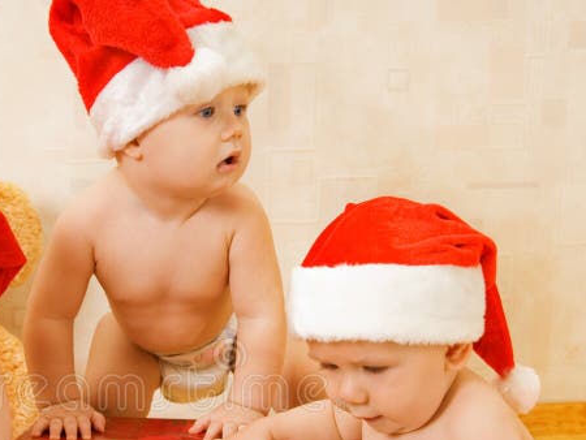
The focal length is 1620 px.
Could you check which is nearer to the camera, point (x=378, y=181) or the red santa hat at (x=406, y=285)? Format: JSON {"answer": "red santa hat at (x=406, y=285)"}
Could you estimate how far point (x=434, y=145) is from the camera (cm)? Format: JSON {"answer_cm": 211}
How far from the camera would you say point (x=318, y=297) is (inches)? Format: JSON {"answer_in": 56}
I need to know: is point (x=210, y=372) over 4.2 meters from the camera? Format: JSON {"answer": false}
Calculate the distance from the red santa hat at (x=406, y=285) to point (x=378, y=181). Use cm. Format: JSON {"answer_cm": 75}
